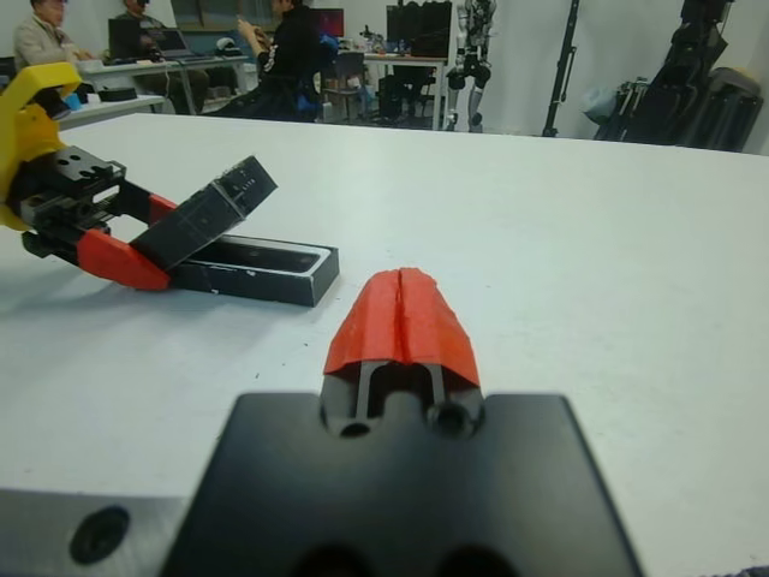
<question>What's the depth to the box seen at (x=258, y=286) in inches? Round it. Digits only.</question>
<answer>9</answer>
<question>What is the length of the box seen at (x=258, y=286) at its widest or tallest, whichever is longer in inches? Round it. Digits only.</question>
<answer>4</answer>
